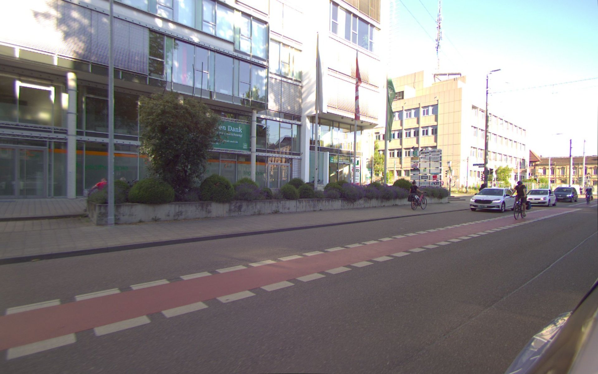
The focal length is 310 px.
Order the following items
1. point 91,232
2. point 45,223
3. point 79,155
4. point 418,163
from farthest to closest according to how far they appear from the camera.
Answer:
point 418,163
point 79,155
point 45,223
point 91,232

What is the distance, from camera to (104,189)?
10.2 meters

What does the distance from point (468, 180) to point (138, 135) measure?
2389 inches

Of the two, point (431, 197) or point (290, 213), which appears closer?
point (290, 213)

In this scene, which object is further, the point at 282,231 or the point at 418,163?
the point at 418,163

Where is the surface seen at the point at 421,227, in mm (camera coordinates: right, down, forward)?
(4627, 1543, 11317)

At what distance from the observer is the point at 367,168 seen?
37720 mm

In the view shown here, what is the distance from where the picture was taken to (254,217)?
1240 centimetres

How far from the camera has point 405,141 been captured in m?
77.5

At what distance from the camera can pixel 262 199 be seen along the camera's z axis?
44.2ft

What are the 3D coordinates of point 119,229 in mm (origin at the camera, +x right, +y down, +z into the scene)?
(-5208, 1303, 9162)

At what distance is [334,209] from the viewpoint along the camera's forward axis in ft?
51.8

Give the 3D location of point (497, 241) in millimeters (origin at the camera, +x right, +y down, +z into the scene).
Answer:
(5477, 1509, 8349)

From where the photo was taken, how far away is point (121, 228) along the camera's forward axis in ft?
30.1

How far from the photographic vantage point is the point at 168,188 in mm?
10876

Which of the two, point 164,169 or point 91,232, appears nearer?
point 91,232

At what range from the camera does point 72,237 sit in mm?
7857

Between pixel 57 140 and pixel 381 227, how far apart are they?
52.7ft

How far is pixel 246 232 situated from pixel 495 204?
615 inches

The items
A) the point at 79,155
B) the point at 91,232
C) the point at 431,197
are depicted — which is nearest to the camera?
the point at 91,232

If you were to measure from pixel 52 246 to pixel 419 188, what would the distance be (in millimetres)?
21024

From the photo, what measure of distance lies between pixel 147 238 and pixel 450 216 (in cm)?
1344

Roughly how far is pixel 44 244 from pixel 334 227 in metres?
8.27
